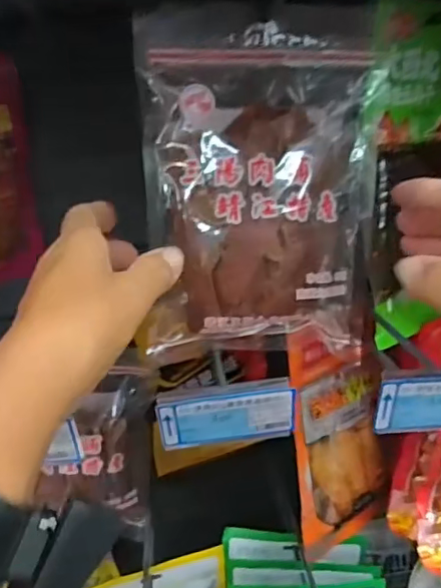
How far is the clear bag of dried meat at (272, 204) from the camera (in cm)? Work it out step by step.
Endpoints: (252, 4), (252, 340)
Real size: about 24.3 cm
Size in pixels = 340 - 4 = 336 px
Focal length: about 570 px
Distance = focal length * real size / size in pixels = 570 * 24.3 / 336 = 41.2 cm
